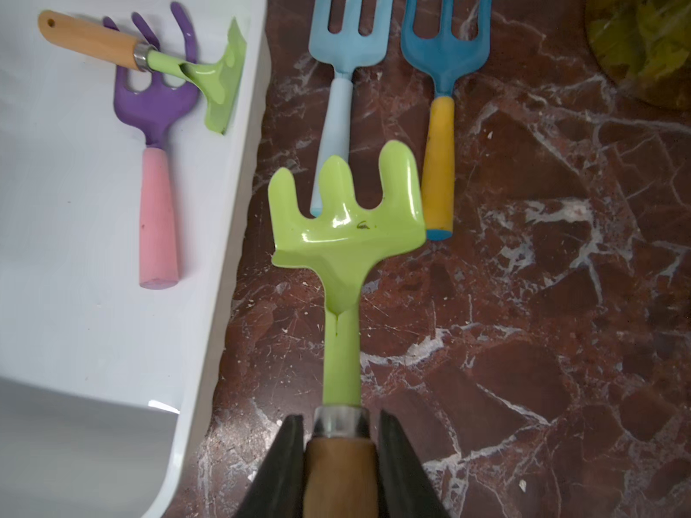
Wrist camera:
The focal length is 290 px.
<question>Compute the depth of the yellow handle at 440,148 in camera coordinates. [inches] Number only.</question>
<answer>9</answer>
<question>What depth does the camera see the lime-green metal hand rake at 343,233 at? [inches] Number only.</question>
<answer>5</answer>
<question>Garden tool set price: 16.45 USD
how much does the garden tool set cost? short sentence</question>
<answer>The garden tool set costs 16.45 USD.</answer>
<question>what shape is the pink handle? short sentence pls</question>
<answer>It's roughly cylindrical.</answer>
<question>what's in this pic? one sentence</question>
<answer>A gripper holds a lime-green three-pronged garden tool above a reddish-brown marbled surface, with more small garden tools lying around and in a white tray.</answer>
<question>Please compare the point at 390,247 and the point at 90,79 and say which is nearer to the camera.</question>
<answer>point at 390,247</answer>
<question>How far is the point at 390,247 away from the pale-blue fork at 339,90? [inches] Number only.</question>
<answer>6</answer>
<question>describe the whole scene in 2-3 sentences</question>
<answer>Several small colorful garden tools are spread between a white tray on the left and a dark red-brown marbled surface. A lime-green pronged tool is held by the dark gripper at the bottom, with two blue forks lying beyond it. Part of a rounded, see-through item with yellow-green contents shows in the top right corner.</answer>
